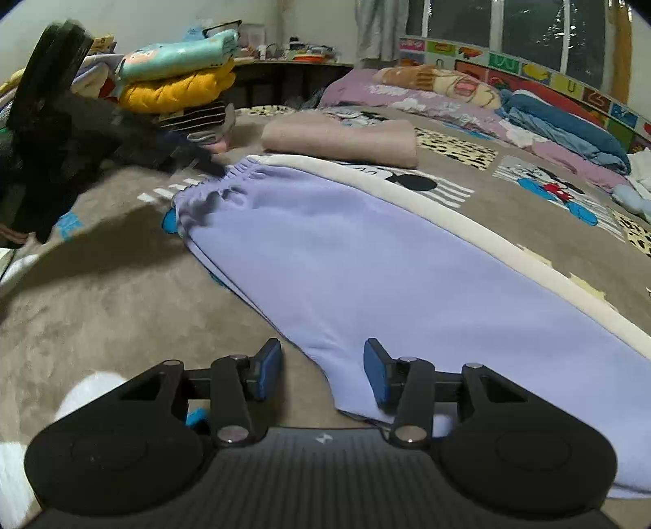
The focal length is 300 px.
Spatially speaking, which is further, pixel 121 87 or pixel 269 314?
pixel 121 87

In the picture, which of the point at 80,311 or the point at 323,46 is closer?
the point at 80,311

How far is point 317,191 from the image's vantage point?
251mm

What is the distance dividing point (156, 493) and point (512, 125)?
122.4 centimetres

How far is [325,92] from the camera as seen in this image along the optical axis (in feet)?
4.367

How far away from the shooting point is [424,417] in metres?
0.062

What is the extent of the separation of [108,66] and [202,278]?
0.411 m

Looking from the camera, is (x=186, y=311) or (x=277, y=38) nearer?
(x=186, y=311)

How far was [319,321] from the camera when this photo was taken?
0.510ft

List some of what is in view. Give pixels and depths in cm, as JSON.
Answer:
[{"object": "folded beige garment", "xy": [341, 138], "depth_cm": 41.5}, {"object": "lavender sweatpants", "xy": [366, 260], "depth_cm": 20.4}, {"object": "Mickey Mouse blanket", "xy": [101, 293], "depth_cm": 17.9}, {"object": "elastic waistband", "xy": [215, 187], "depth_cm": 25.8}]

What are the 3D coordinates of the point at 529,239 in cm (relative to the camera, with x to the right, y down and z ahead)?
(23.5, -4.0, 28.2)

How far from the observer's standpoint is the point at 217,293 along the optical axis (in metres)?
0.189

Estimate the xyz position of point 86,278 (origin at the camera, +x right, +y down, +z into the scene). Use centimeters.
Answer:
(-19.0, 0.2, 19.0)

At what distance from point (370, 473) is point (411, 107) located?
4.090ft

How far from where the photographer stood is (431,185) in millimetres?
368

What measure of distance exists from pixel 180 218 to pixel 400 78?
1265 mm

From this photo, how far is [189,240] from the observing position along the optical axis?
22.7cm

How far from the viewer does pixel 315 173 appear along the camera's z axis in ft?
0.878
